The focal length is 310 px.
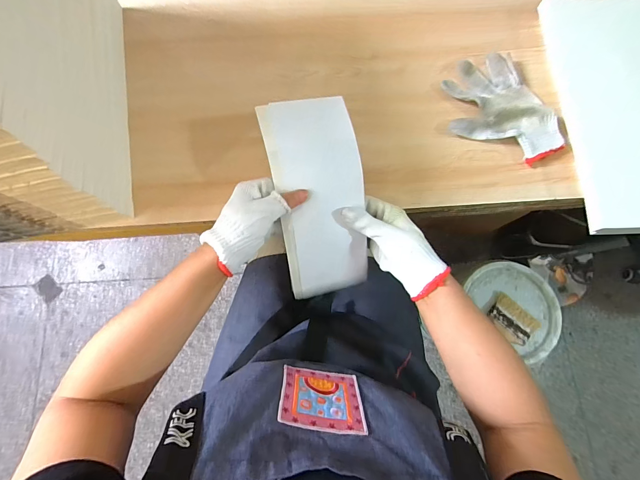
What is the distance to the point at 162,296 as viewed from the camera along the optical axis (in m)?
0.32

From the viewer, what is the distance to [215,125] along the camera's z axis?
0.46 meters

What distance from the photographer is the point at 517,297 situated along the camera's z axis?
0.77 m

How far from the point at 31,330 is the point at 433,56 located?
5.121 feet

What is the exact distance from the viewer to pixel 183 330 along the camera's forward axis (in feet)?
1.13

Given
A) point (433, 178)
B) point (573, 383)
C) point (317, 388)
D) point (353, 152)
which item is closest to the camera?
point (317, 388)

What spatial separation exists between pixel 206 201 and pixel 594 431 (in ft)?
4.87

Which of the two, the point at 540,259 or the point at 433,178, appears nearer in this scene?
the point at 433,178

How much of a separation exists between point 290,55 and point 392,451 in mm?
535

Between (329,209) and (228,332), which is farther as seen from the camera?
(228,332)

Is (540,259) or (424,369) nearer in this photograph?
(424,369)

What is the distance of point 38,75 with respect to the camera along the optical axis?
0.32m

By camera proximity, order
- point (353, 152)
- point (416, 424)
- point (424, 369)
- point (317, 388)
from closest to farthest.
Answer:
point (416, 424)
point (317, 388)
point (353, 152)
point (424, 369)

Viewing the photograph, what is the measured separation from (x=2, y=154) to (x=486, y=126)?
1.824 feet

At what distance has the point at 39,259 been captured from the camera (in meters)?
1.21

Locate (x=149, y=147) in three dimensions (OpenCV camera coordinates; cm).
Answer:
(-25.0, -13.6, 45.2)

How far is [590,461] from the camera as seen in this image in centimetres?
108.4

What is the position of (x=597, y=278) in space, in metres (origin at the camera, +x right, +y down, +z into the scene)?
(1.151, 0.159, 1.278)

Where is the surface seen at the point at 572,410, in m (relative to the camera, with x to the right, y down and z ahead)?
(0.907, 0.611, 1.107)

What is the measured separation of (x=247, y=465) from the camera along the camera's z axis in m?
0.22

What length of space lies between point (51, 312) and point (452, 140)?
1.46 metres

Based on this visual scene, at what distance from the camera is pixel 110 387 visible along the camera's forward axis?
305 millimetres

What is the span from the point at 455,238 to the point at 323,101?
104.4 centimetres
